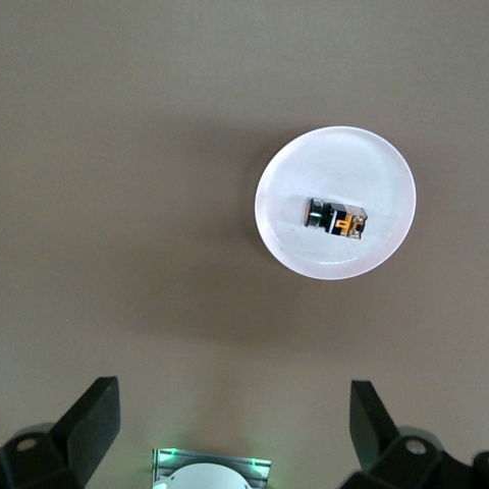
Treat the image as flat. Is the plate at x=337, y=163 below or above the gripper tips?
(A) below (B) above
(B)

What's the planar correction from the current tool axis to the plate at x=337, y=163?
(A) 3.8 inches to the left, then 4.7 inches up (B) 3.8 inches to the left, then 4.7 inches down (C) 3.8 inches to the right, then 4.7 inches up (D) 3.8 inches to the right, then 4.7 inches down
(C)

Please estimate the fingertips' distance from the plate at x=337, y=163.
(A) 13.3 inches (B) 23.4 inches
(A)

